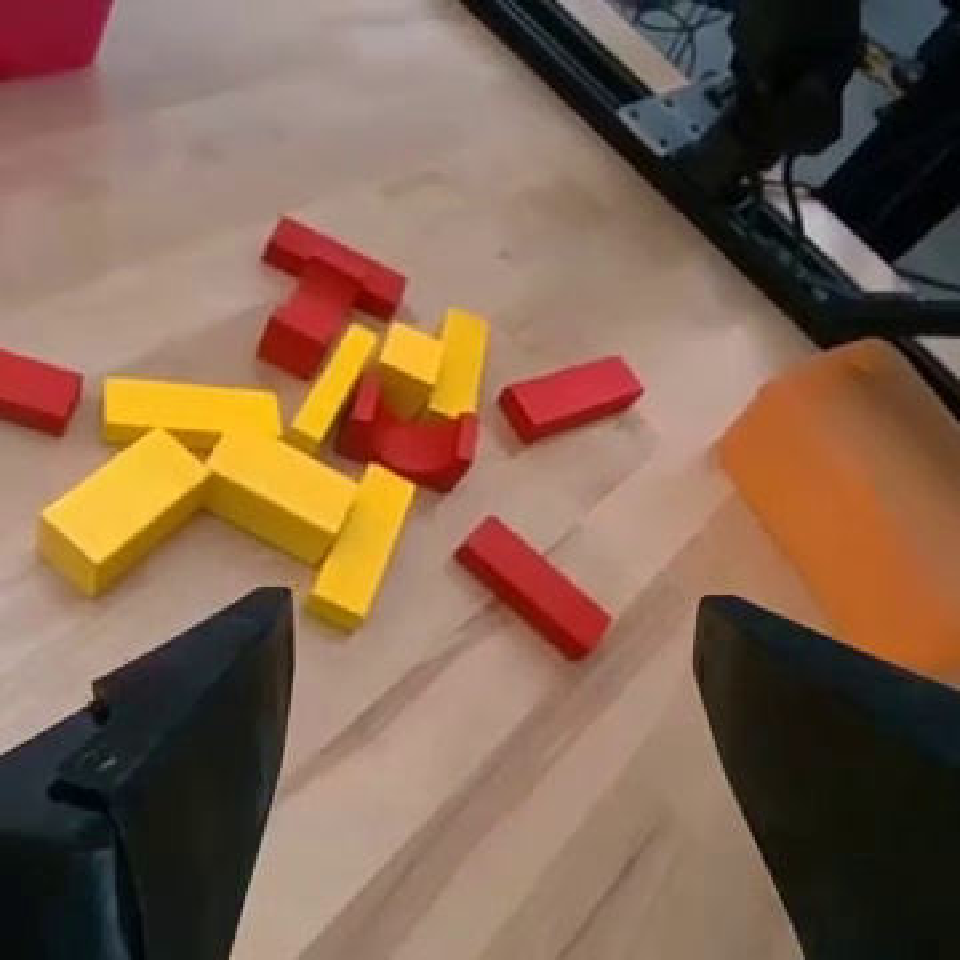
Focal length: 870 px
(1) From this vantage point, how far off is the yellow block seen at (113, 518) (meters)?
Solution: ~0.320 m
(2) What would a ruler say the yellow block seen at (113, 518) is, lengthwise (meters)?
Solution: ~0.066 m
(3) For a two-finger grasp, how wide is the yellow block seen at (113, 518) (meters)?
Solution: ~0.035 m
